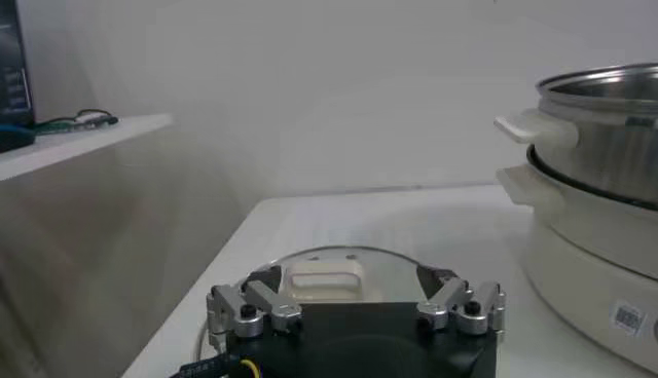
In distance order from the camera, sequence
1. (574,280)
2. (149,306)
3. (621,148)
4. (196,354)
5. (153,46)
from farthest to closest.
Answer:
(149,306)
(153,46)
(196,354)
(574,280)
(621,148)

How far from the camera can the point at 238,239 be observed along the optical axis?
0.577m

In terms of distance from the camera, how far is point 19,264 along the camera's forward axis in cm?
91.5

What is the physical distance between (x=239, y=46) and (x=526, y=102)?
54.2cm

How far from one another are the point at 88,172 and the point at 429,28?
2.618 feet

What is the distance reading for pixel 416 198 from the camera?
645 millimetres

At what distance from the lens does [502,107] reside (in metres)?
0.617

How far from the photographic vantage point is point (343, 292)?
35.0cm

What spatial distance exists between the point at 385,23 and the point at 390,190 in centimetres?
31.4

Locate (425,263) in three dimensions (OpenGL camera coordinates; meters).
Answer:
(0.125, -0.096, -0.456)

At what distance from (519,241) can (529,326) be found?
0.547 feet

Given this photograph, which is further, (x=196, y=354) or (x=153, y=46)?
(x=153, y=46)

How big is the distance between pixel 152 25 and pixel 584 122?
0.715m

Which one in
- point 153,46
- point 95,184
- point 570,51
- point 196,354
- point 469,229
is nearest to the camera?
point 196,354

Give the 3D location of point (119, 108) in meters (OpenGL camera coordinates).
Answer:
(-0.453, 0.179, -0.713)

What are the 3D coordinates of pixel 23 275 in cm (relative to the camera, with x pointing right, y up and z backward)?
(-85.9, -23.2, -93.0)

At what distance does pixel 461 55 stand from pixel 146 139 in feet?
2.162

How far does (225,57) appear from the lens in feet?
2.125

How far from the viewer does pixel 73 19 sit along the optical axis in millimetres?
659

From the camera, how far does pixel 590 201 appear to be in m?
0.262

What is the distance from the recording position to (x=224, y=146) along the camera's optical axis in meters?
0.714

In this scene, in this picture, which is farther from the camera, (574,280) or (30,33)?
(30,33)
